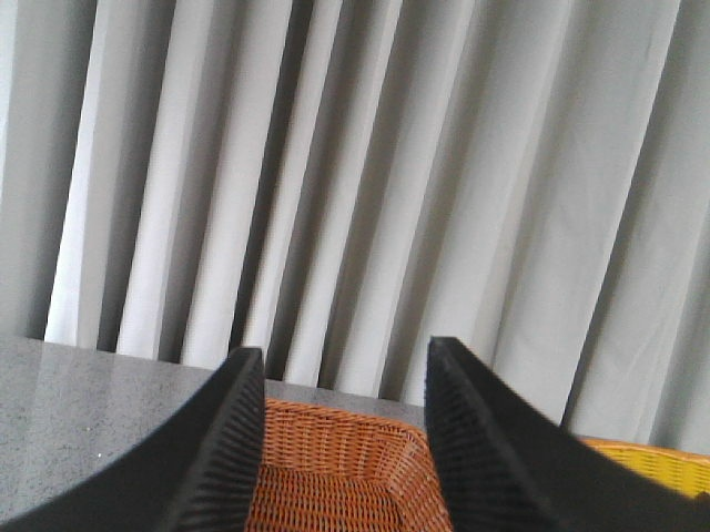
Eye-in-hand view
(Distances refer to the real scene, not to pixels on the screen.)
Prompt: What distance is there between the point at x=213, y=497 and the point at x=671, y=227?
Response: about 82.1 cm

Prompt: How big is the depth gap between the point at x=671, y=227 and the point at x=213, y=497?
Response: about 67.9 cm

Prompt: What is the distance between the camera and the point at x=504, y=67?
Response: about 74.5 cm

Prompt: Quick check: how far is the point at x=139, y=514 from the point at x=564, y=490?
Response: about 5.0 cm

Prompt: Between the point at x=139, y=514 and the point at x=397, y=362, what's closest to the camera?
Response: the point at x=139, y=514

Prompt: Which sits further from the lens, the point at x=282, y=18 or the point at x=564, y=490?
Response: the point at x=282, y=18

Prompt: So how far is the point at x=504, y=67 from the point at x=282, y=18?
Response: about 30.3 cm

